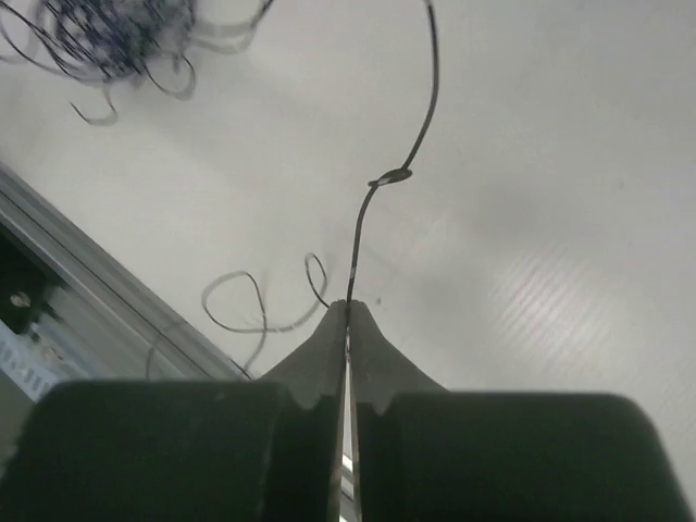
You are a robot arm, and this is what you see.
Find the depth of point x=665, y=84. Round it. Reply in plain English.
From the look of it, point x=665, y=84 is 25 cm from the camera.

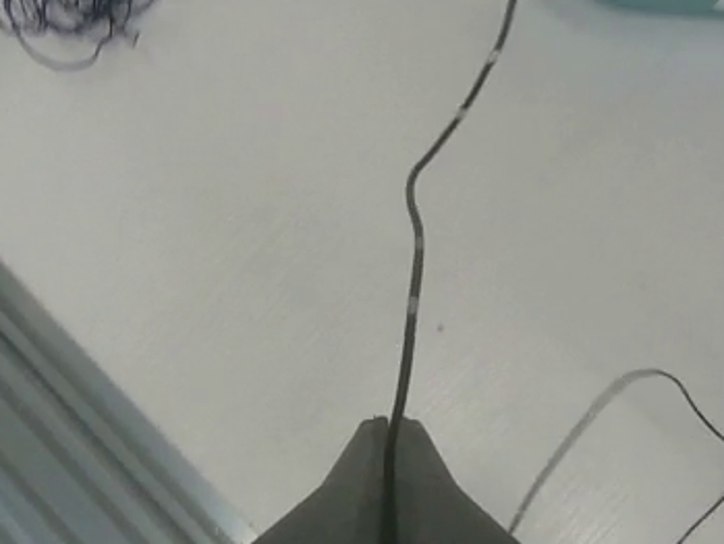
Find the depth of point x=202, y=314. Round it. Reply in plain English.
From the look of it, point x=202, y=314 is 50 cm from the camera.

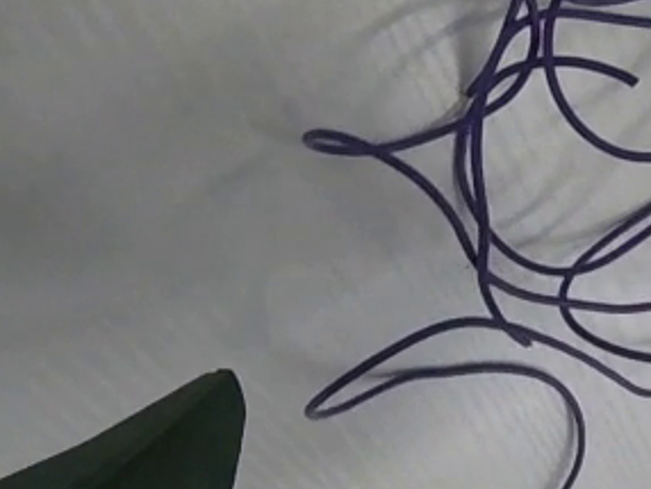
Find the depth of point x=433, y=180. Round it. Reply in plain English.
From the look of it, point x=433, y=180 is 18 cm from the camera.

